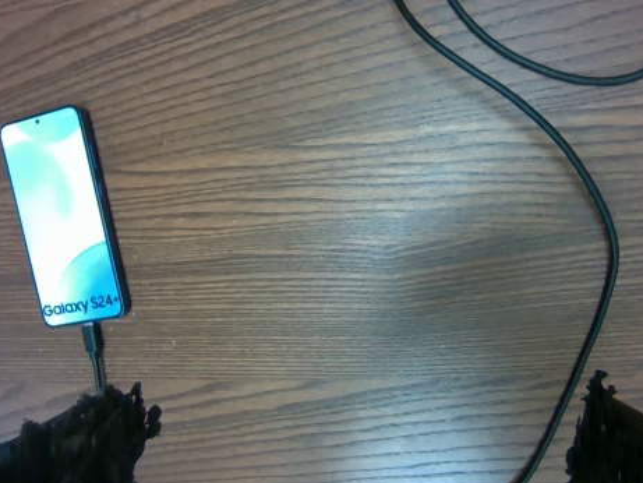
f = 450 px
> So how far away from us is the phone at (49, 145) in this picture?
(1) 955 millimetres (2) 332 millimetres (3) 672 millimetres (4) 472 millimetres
(2)
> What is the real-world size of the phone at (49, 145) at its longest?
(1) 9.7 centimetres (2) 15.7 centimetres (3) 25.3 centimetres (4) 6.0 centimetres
(2)
